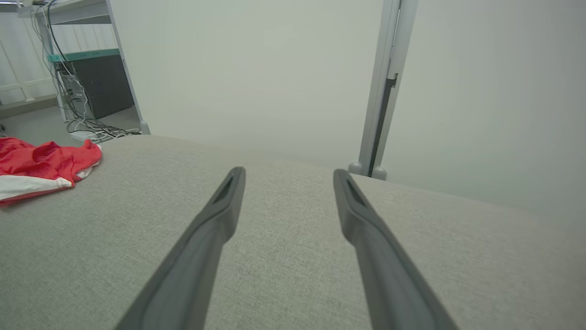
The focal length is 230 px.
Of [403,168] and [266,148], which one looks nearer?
[403,168]

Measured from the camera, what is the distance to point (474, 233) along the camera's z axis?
266 mm

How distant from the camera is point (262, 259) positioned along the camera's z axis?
0.227 m

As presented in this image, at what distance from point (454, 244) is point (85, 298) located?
0.376 metres

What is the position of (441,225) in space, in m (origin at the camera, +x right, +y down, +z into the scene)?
(0.188, 0.079, 0.277)

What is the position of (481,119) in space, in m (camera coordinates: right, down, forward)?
(0.435, -0.098, 0.498)

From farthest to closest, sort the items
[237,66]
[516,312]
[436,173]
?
[237,66]
[436,173]
[516,312]

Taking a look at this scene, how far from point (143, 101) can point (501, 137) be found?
1253mm

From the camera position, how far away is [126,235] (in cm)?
25.4

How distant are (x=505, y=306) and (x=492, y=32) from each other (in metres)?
0.504

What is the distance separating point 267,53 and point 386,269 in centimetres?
68.3

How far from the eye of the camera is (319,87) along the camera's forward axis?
2.051ft

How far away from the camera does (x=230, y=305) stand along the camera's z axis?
0.188 metres

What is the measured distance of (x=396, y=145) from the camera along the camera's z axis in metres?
0.607

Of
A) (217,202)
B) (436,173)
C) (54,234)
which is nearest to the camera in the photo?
(217,202)

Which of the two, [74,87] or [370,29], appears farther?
[74,87]

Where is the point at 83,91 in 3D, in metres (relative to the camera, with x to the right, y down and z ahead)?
(-1.632, -0.556, 1.698)

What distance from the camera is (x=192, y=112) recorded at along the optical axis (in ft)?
2.891

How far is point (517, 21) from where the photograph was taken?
0.402 metres

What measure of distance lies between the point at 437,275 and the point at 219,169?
0.339 meters

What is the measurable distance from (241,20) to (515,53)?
0.653m

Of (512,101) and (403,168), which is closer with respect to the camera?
(512,101)

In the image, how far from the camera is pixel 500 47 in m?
0.431
